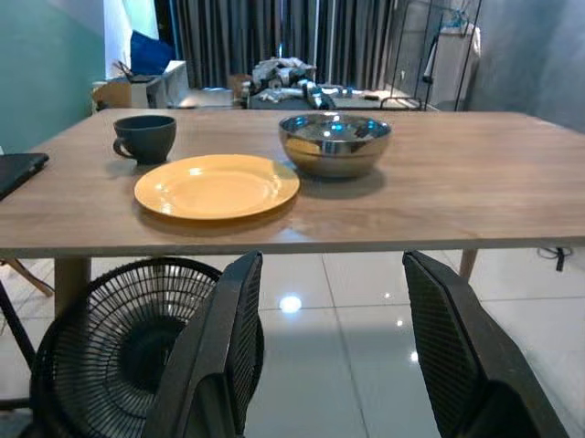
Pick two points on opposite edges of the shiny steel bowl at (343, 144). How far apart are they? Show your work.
Real size ≈ 14.7 cm
Edges: (282, 144), (388, 144)
Size in pixels = 388 - 282 = 106 px
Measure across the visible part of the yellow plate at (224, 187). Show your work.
Real size ≈ 20.0 cm
Edges: (135, 187), (298, 187)
Size in pixels = 298 - 135 = 163 px
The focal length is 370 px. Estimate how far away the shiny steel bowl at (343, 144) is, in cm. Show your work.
Depth = focal length × real size / size in pixels = 370 × 14.7 / 106 = 51.3 cm
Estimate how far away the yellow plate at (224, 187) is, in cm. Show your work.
Depth = focal length × real size / size in pixels = 370 × 20.0 / 163 = 45.4 cm
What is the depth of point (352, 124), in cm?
59.2
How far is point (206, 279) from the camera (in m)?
0.582
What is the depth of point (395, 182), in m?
0.524
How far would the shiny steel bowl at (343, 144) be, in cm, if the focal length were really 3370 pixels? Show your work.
Depth = focal length × real size / size in pixels = 3370 × 14.7 / 106 = 467.3 cm
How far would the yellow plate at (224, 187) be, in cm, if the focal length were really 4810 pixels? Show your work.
Depth = focal length × real size / size in pixels = 4810 × 20.0 / 163 = 590.2 cm
